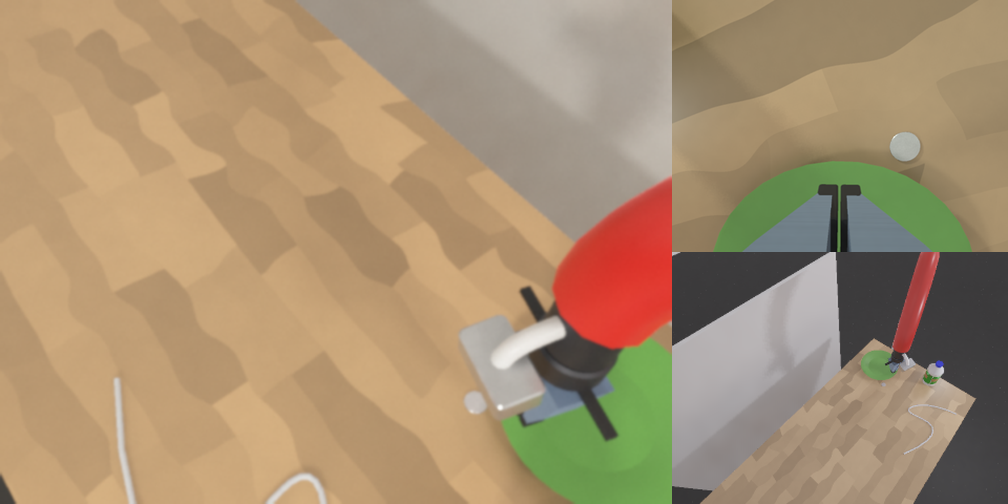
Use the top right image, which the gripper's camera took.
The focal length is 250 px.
A string stretched from the coin @ 905,146 to point 876,200 would measure 44 millimetres.
The coin @ 905,146 is at a depth of 185 millimetres.
Along the camera's viewing axis, point 756,215 is 183 millimetres out.
The depth of point 740,84 is 181 millimetres.
